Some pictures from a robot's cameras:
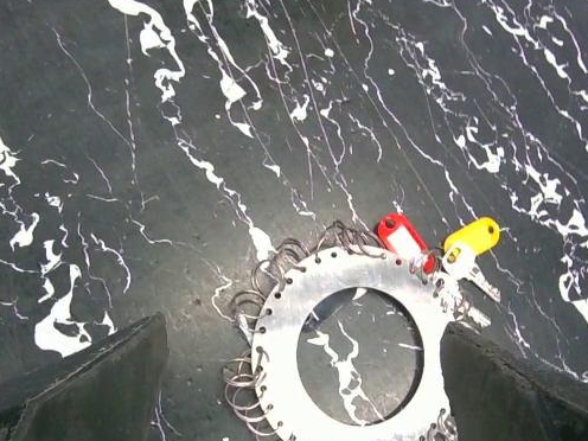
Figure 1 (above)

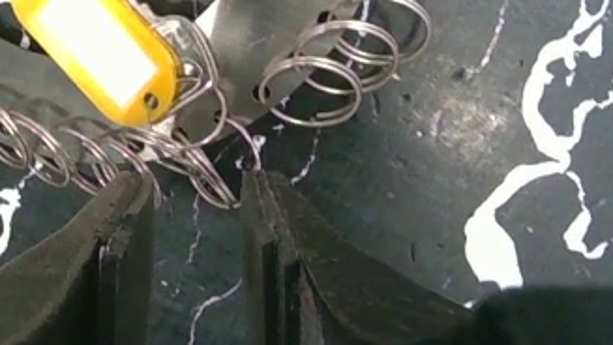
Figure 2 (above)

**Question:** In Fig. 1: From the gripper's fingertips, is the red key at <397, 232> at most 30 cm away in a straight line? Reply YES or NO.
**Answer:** YES

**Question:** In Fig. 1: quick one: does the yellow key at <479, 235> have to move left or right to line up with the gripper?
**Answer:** Left

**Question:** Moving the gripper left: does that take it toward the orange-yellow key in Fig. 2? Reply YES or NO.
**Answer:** YES

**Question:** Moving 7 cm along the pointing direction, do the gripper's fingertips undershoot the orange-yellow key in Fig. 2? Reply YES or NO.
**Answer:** NO

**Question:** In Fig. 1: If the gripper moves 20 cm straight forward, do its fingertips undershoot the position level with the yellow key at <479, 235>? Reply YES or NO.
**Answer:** NO

